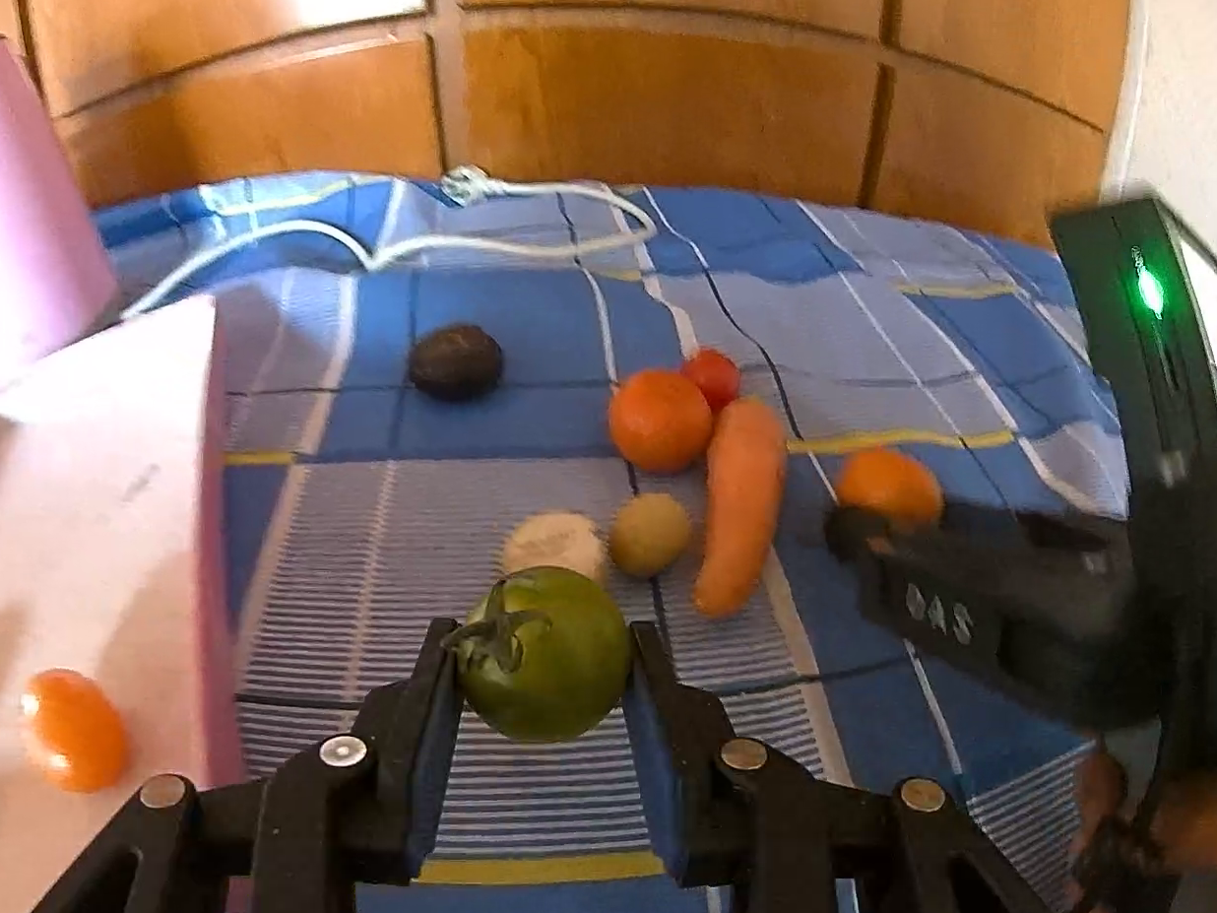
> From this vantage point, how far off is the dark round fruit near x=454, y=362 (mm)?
258 mm
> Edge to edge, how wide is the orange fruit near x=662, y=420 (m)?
0.039 m
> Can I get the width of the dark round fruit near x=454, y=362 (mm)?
42 mm
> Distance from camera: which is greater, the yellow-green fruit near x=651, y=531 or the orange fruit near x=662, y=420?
the orange fruit
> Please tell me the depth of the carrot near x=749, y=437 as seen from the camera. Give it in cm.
20.8 cm
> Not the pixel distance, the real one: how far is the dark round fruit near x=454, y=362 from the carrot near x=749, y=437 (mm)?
128 mm
